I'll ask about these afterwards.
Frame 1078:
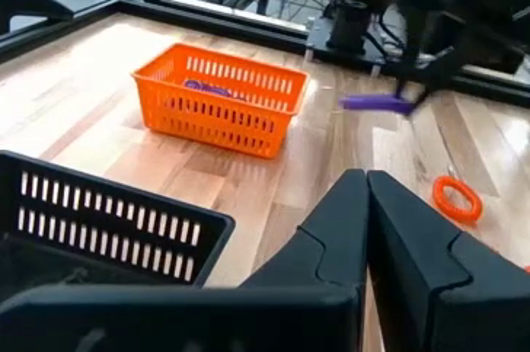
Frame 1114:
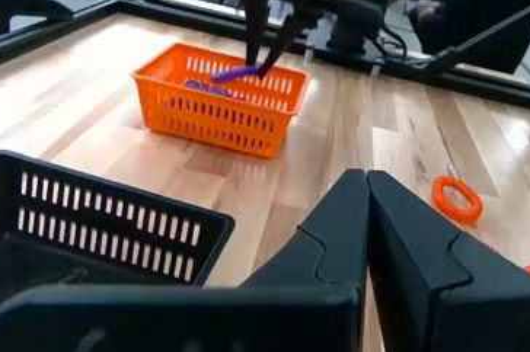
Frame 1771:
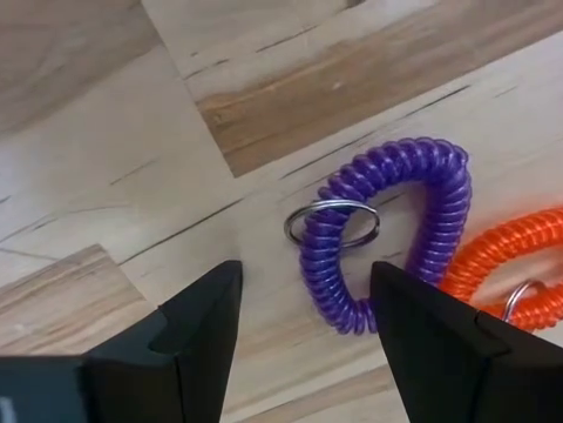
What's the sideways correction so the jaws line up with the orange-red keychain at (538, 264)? 2.7 in right
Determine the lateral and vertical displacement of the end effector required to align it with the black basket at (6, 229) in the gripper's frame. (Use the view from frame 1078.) 8.3 in left; 4.4 in down
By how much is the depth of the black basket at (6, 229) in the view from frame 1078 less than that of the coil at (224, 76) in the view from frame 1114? 7.1 in
